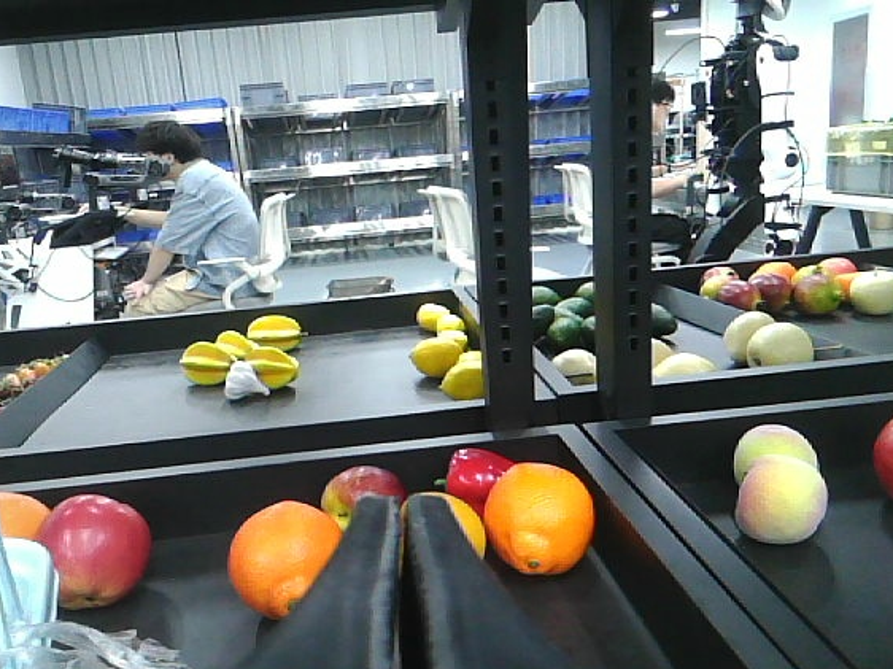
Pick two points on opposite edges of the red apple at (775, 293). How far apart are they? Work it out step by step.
True size ≈ 7.2 cm
Opposite edges: (764, 272), (783, 307)
Size in the image = √((783 - 764)² + (307 - 272)²) = 40 px
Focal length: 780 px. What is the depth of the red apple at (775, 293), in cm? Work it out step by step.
Distance from the camera = focal length · true size / size in the image = 780 · 7.2 / 40 = 140.4 cm
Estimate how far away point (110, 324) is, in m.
1.55
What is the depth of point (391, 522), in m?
0.11
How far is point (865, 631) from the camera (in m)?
0.57
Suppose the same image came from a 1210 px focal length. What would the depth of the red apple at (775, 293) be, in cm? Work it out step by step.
Distance from the camera = focal length · true size / size in the image = 1210 · 7.2 / 40 = 217.8 cm
